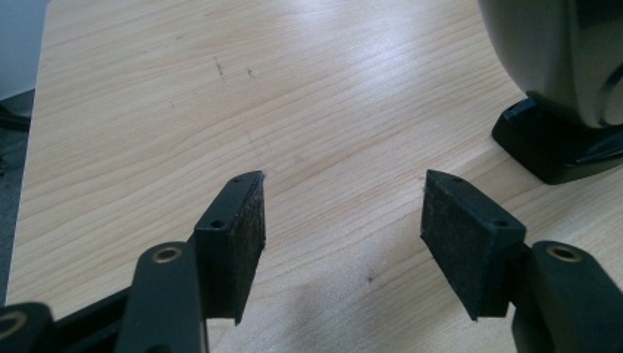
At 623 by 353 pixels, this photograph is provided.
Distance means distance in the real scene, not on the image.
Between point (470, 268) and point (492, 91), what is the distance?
16.8 cm

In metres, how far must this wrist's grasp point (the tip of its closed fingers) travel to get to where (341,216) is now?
0.055

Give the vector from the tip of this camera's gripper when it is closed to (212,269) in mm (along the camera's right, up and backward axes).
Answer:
(-33, -14, 40)

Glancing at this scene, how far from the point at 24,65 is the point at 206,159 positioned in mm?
1436

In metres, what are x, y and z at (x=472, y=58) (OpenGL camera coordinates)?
(0.115, 0.085, -0.229)

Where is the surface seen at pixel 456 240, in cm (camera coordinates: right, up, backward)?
(3.9, -1.7, -8.5)

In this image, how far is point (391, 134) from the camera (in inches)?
7.69

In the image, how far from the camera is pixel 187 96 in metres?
0.243

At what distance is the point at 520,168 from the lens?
6.66 inches

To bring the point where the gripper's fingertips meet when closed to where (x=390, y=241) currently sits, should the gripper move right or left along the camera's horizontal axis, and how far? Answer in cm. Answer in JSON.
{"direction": "right", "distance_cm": 2.8}

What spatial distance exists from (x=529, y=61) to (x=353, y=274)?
10.7 cm

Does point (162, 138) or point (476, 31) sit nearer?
point (162, 138)

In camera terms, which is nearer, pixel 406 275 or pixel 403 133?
pixel 406 275

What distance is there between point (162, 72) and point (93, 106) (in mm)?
59

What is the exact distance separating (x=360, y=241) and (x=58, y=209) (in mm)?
183

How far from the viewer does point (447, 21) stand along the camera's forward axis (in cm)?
25.9

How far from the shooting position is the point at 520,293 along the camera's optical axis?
0.069 m

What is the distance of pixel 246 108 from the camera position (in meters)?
0.226

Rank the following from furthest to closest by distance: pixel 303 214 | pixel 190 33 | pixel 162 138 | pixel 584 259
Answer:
1. pixel 190 33
2. pixel 162 138
3. pixel 303 214
4. pixel 584 259

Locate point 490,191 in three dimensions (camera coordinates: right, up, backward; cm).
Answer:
(9.2, -0.8, -16.4)

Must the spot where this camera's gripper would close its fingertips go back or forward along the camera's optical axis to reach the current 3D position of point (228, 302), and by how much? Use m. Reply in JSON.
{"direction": "back", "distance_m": 0.038}

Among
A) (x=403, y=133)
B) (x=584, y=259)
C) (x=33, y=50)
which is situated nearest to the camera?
(x=584, y=259)

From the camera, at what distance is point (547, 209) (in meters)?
0.154

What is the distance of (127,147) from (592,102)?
24.8 cm

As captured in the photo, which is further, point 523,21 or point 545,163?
point 545,163

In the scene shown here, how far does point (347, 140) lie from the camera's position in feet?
0.644

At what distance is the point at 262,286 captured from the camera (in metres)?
0.150
